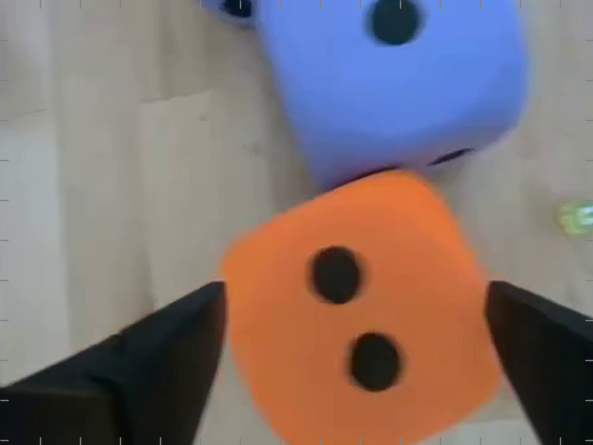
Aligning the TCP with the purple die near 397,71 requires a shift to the right.
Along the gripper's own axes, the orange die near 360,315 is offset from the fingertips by 0.2 cm to the right, 1.2 cm down and 1.1 cm forward.
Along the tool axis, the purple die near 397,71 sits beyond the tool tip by 4.2 cm.
